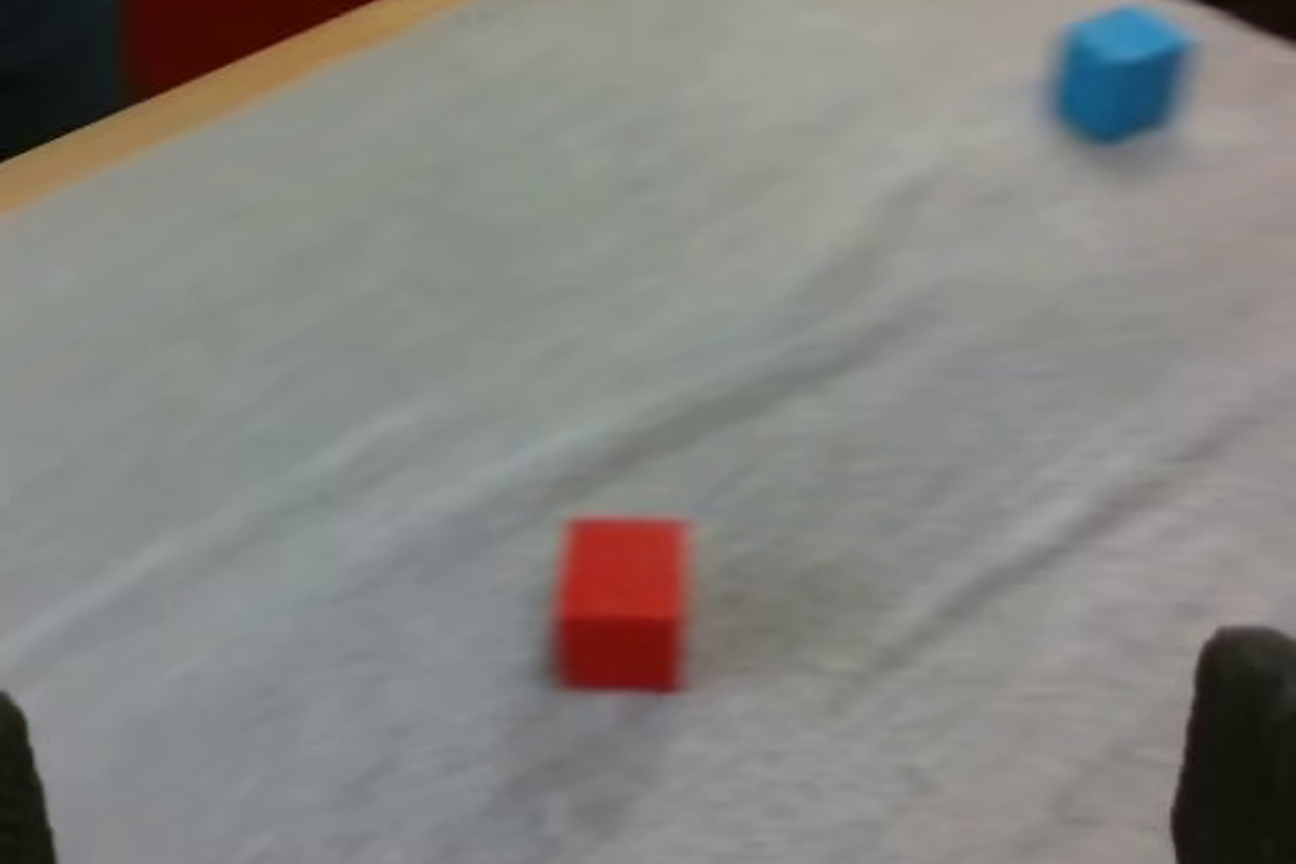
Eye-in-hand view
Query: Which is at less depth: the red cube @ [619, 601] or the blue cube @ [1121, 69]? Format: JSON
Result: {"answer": "red cube"}
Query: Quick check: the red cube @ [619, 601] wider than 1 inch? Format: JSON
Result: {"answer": true}
